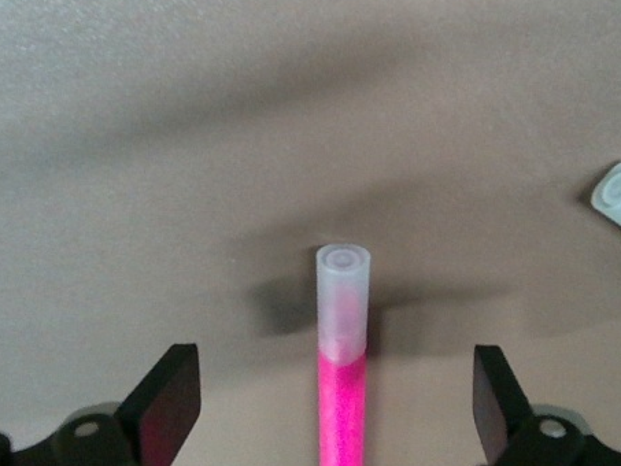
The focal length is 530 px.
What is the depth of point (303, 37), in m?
0.13
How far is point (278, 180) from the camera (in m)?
0.15
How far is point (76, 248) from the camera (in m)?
0.16
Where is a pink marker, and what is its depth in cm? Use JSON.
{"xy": [343, 425], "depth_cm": 17.9}
